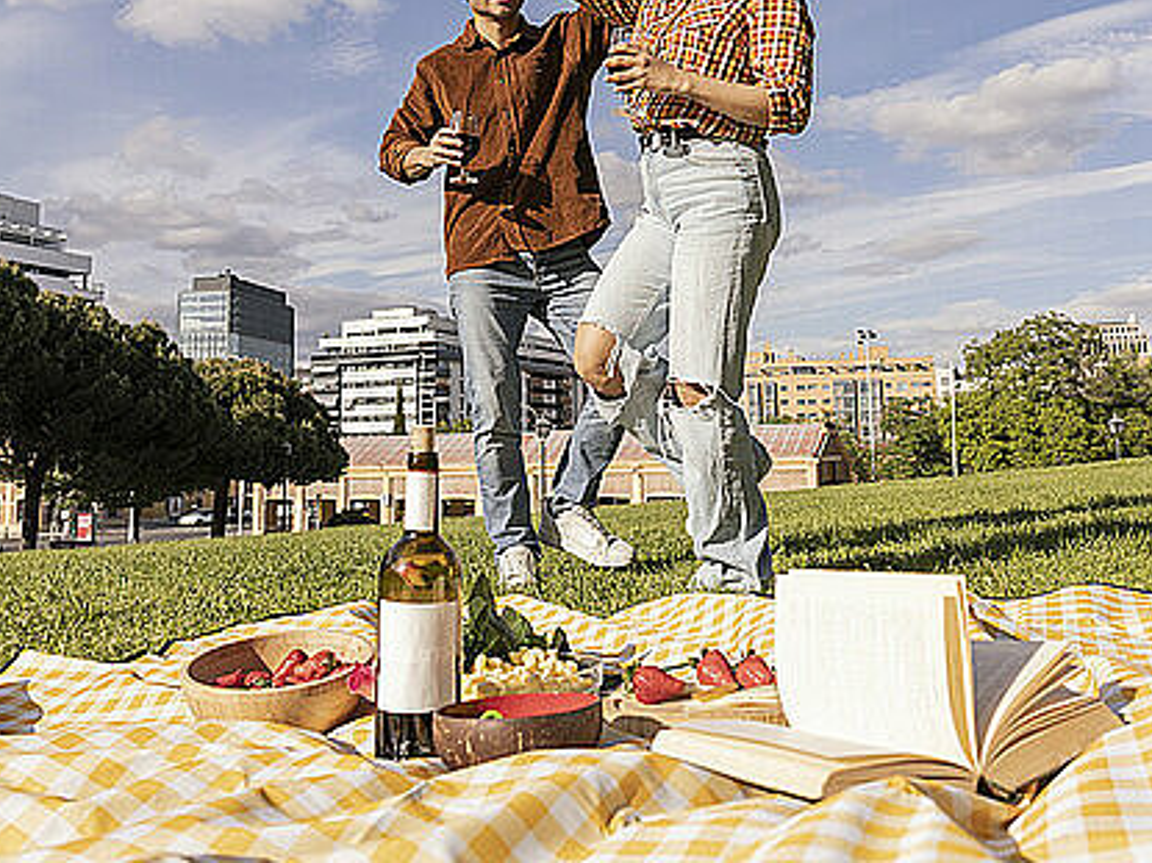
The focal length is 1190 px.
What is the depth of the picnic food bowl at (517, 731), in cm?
165.7
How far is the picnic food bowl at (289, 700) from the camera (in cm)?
204.1
